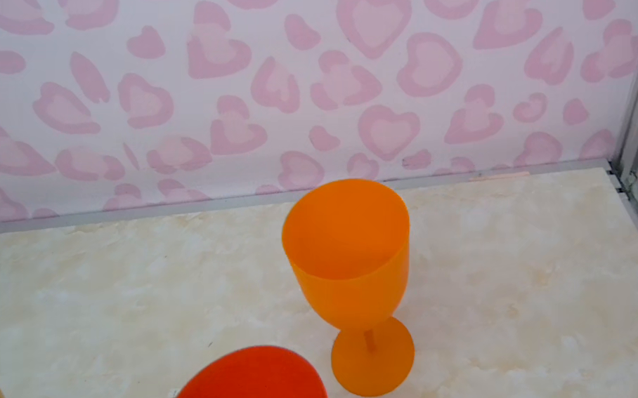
Let me know the depth of pixel (603, 322). (Unit: mm)
It's 391 mm away.

What depth does the camera see pixel (517, 118) at in mm?
The camera is 523 mm from pixel (517, 118).

What's the distance between pixel (435, 126) and pixel (517, 118) in mm?
I get 98 mm.

In the actual world, pixel (549, 74) is how far from pixel (116, 381) in mm?
About 516 mm.

Measure the straight-line distance from pixel (383, 352) to pixel (603, 322). (Unit: mm)
roughly 201 mm

what depth is pixel (549, 74) at
(Unit: mm)
The camera is 484 mm from pixel (549, 74).

What depth would a depth sensor at the camera report for pixel (383, 352) in mm?
422 mm from the camera.

